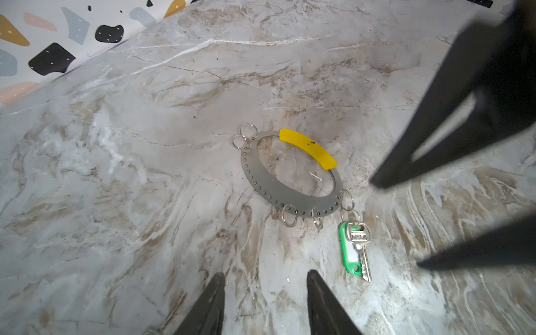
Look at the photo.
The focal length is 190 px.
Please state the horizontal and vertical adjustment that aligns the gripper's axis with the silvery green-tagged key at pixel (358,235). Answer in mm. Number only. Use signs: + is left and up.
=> -101, -52
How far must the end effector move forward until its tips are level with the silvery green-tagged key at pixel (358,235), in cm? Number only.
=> 8.8
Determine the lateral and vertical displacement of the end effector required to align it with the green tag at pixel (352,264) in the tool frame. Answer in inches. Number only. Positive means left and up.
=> -3.6, -2.8
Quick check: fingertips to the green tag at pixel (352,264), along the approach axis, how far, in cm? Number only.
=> 6.9
